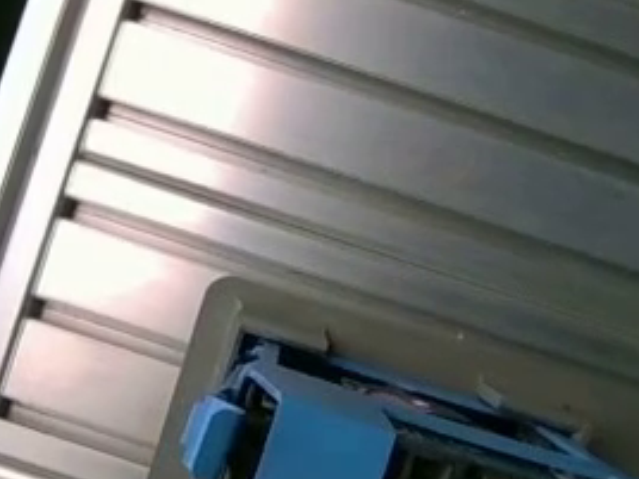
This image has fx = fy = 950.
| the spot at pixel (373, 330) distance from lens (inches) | 14.0 |
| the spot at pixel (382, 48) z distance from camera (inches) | 14.2 |
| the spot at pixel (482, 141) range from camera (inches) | 14.2 |
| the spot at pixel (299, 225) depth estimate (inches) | 14.2 |
